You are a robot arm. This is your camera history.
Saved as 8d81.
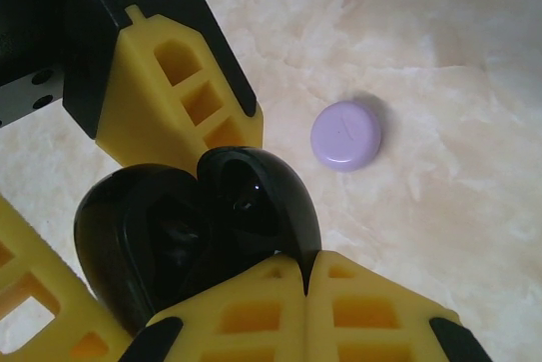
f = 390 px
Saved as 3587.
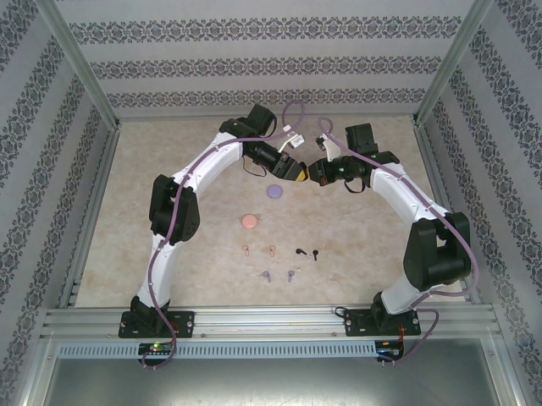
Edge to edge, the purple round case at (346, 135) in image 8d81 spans 49 millimetres.
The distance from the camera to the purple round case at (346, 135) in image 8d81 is 262 millimetres.
